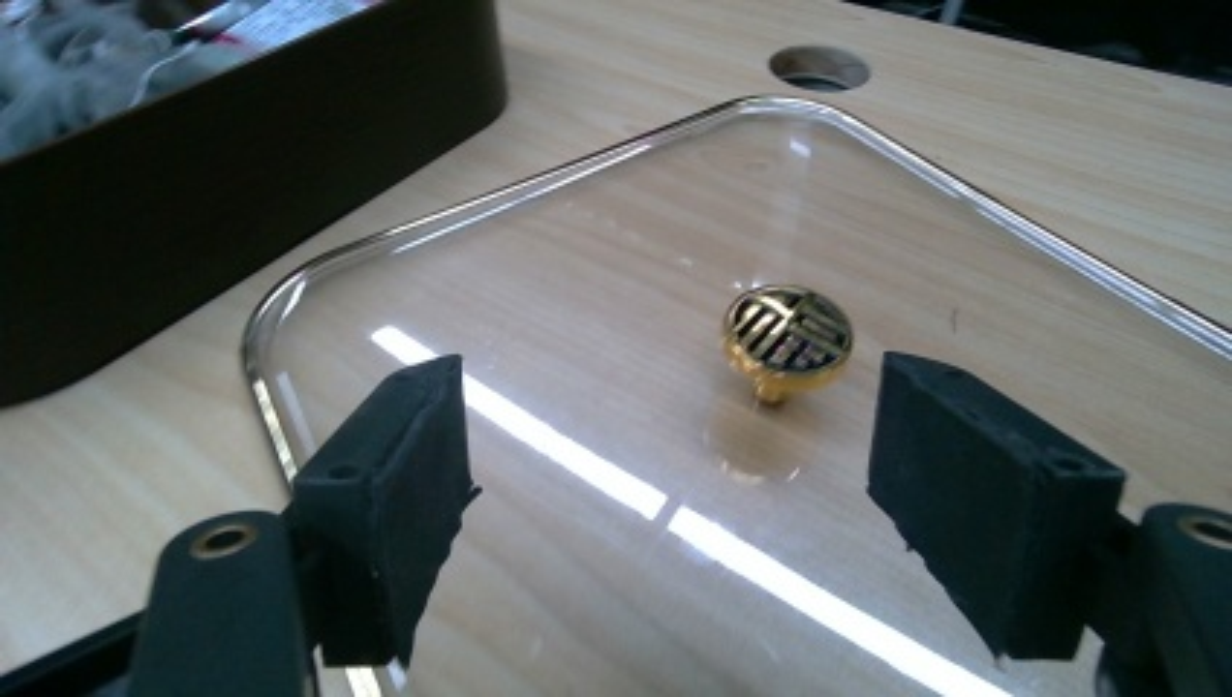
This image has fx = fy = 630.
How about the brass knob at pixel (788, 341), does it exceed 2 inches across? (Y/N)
N

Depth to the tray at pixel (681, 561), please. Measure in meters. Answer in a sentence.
The distance between the lens and the tray at pixel (681, 561) is 0.15 meters.

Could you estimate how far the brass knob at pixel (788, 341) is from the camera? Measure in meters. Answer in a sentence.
The brass knob at pixel (788, 341) appears at a camera distance of 0.16 meters.

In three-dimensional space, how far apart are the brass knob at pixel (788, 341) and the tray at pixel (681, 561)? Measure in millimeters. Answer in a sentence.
As the crow flies, the brass knob at pixel (788, 341) to the tray at pixel (681, 561) is 60 millimeters.

